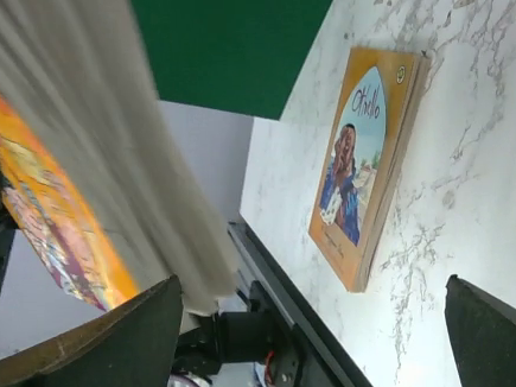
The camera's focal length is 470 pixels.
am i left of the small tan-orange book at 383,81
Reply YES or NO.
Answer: YES
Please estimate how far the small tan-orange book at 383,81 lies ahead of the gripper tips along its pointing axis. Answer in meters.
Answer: Around 0.255 meters
